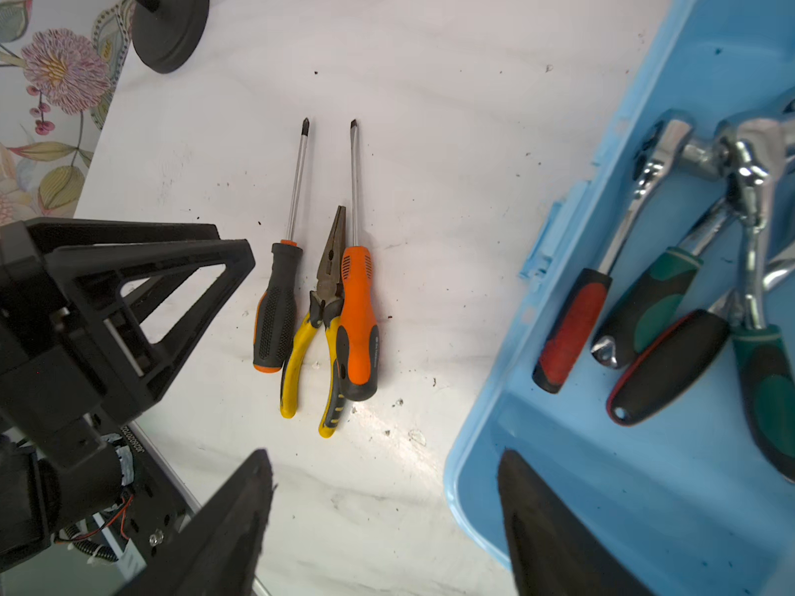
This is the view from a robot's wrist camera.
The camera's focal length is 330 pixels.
- Robot, how far are your fingertips from the blue tool box at pixel (589,465)?
- 15.8cm.
